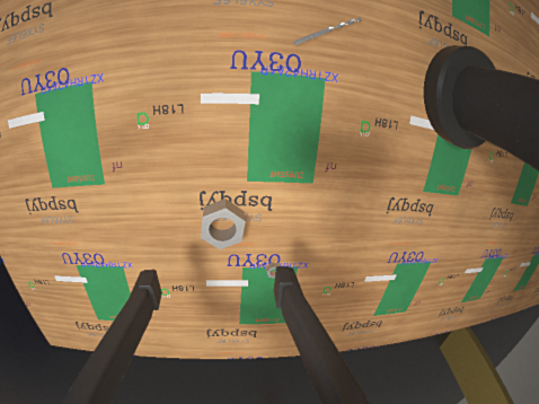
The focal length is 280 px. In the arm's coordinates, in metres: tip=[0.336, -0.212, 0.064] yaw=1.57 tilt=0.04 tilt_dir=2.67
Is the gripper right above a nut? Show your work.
Nut: pixel (226, 234)
Where the gripper would land: (217, 222)
Error right in the picture ≈ 0.007 m
Error up in the picture ≈ -0.007 m
Picture right, in the arm's axes = (cos(yaw), sin(yaw)) = (cos(1.57), sin(1.57)) = (0.001, 1.000)
Picture up, in the arm's axes = (-sin(yaw), cos(yaw)) = (-1.000, 0.001)
Move = error right * picture right + error up * picture up = 0.007 * (0.001, 1.000) + (-0.007) * (-1.000, 0.001) = (0.007, 0.007) m
Target = tip + move = (0.336, -0.212) + (0.007, 0.007) = (0.343, -0.205) m
Length of the move = sqrt(0.007^2 + 0.007^2) = 0.010 m
Lined up (within 0.02 m)? 0.010 < 0.02, so yes
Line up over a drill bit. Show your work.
Drill bit: pixel (324, 32)
Where the gripper would land: (217, 222)
Error right in the picture ≈ 0.077 m
Error up in the picture ≈ 0.148 m
Picture right, in the arm's axes = (cos(yaw), sin(yaw)) = (cos(1.57), sin(1.57)) = (0.001, 1.000)
Picture up, in the arm's axes = (-sin(yaw), cos(yaw)) = (-1.000, 0.001)
Move = error right * picture right + error up * picture up = 0.077 * (0.001, 1.000) + 0.148 * (-1.000, 0.001) = (-0.148, 0.077) m
Target = tip + move = (0.336, -0.212) + (-0.148, 0.077) = (0.188, -0.135) m
Length of the move = sqrt((-0.148)^2 + 0.077^2) = 0.167 m
Lined up already (within 0.02 m)? 0.167 >= 0.02, so no
